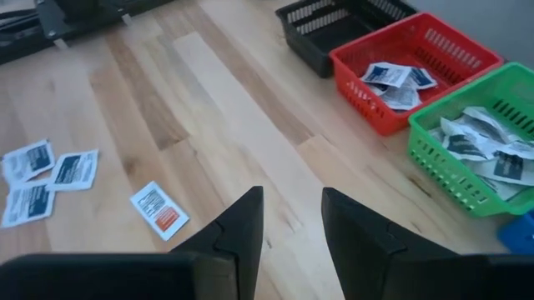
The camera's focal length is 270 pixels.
Tell me whether the black bin at (x=323, y=23) is left or right of the green bin at (x=501, y=91) in the image.
[A] right
[B] left
B

Based on this camera view, which vertical direction (up or down) moves the gripper away from the green bin at (x=501, y=91)?
[A] up
[B] down
B

Direction in the image for moving the green bin at (x=501, y=91) to the black bin at (x=323, y=23)? Select up or down.
[A] up
[B] down
A

